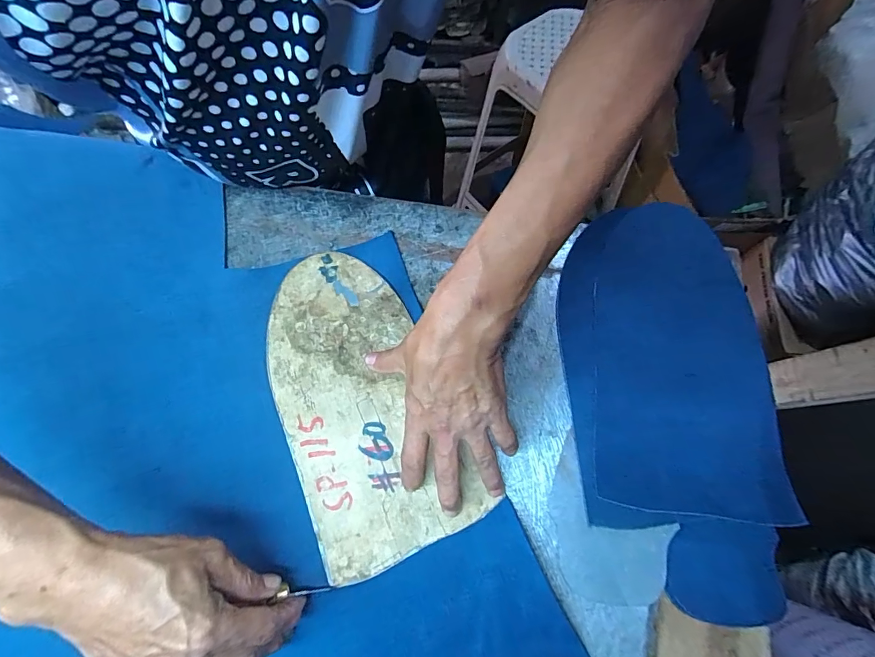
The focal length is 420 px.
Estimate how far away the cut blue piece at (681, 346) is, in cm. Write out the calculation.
Opposite edges: (643, 205), (702, 517)
True span ≈ 28.8 cm
Span in pixels = √((702 - 643)² + (517 - 205)²) = 318 px
Depth = focal length · true span / span in pixels = 420 · 28.8 / 318 = 38.0 cm
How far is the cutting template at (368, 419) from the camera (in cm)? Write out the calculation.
Opposite edges: (287, 272), (423, 549)
True span ≈ 28.1 cm
Span in pixels = √((423 - 287)² + (549 - 272)²) = 309 px
Depth = focal length · true span / span in pixels = 420 · 28.1 / 309 = 38.2 cm
